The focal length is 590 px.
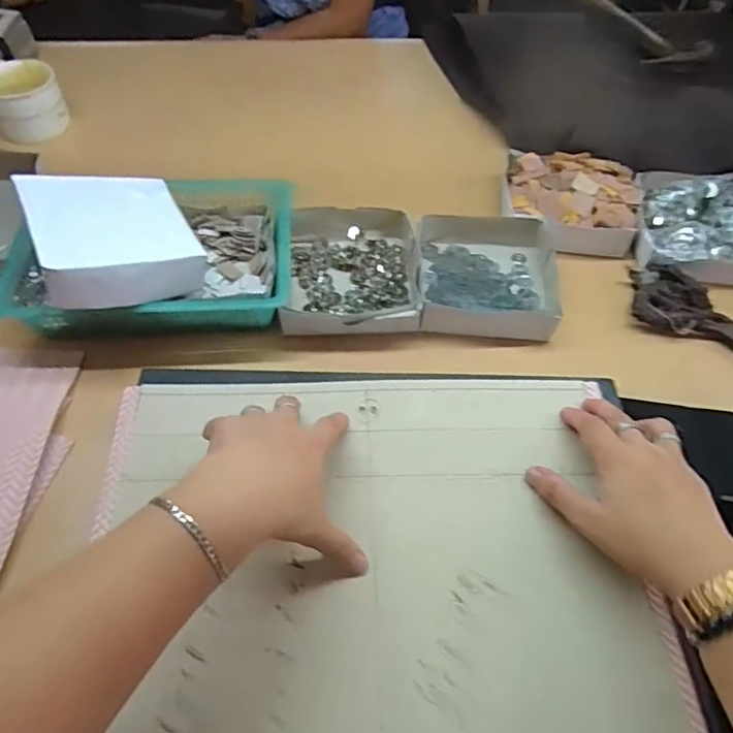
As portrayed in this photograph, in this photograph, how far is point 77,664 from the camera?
0.244 metres

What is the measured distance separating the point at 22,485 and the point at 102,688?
0.244 metres

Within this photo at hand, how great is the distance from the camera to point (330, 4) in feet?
3.076

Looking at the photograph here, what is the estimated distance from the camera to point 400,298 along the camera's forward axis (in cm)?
58.5

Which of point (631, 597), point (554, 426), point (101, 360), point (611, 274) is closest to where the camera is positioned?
point (631, 597)

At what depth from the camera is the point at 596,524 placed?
385 millimetres

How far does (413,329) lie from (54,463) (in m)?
0.325

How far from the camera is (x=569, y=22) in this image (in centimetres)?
82.7

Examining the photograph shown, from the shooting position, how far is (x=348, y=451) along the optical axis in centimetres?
45.4

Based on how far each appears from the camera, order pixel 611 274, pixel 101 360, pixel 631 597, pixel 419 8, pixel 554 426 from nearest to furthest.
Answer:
1. pixel 631 597
2. pixel 554 426
3. pixel 101 360
4. pixel 611 274
5. pixel 419 8

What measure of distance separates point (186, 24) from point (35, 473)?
36.27 inches

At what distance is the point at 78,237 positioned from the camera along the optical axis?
47.3 cm

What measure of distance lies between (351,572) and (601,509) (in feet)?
0.565

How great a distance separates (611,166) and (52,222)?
0.565 meters

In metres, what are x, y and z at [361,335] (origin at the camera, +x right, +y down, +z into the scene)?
(-0.004, -0.030, 0.552)

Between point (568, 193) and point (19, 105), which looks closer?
point (568, 193)

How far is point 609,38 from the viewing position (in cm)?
82.0

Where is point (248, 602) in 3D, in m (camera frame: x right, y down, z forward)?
(-0.077, 0.155, 0.385)

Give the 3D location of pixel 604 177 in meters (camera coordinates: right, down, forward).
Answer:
(0.254, -0.202, 0.629)

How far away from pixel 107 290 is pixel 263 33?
0.701m

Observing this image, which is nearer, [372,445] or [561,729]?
[561,729]

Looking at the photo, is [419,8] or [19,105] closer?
[19,105]

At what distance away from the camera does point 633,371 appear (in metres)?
0.560
